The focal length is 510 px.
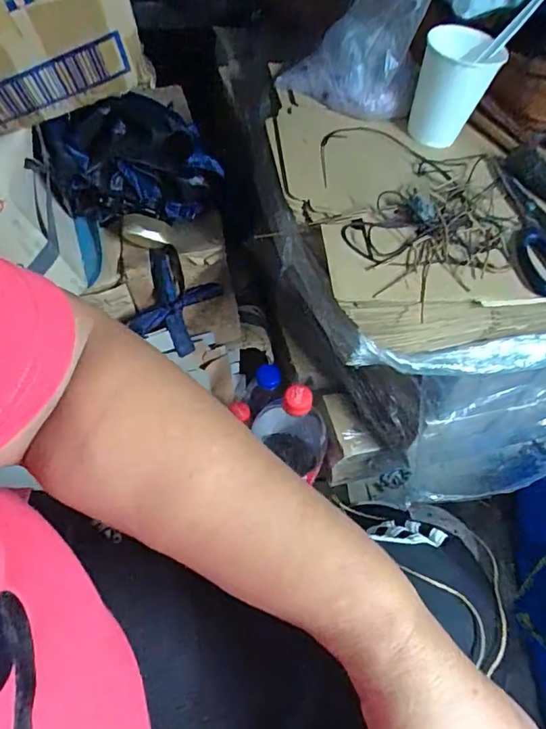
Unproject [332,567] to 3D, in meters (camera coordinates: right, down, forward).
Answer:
(0.025, 0.086, 0.217)

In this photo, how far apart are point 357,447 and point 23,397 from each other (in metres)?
0.451

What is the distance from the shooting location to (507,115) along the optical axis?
514 millimetres

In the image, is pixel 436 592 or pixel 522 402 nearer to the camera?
pixel 436 592

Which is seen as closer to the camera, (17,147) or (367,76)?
(17,147)

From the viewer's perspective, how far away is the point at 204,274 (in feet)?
1.793

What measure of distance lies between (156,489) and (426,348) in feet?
0.906

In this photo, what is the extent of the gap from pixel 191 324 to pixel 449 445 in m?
0.327

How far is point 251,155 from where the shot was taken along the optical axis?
525mm

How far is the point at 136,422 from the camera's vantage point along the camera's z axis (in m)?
0.228

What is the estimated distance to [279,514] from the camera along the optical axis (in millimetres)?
223

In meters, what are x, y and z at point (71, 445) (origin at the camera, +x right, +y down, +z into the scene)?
(-0.094, 0.038, 0.238)

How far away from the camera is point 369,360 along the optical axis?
41.5 centimetres

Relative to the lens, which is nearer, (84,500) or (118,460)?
(118,460)

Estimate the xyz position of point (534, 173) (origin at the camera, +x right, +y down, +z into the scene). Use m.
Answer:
(0.241, -0.176, 0.471)

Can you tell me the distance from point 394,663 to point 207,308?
447 millimetres

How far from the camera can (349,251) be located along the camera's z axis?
41.8 cm

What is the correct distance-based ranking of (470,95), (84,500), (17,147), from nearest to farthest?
1. (84,500)
2. (17,147)
3. (470,95)

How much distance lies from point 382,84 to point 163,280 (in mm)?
286

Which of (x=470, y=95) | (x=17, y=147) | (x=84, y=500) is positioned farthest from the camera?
(x=470, y=95)

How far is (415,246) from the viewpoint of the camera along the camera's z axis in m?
0.427

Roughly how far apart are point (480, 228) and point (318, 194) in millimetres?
145

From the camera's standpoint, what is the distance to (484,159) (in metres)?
0.498
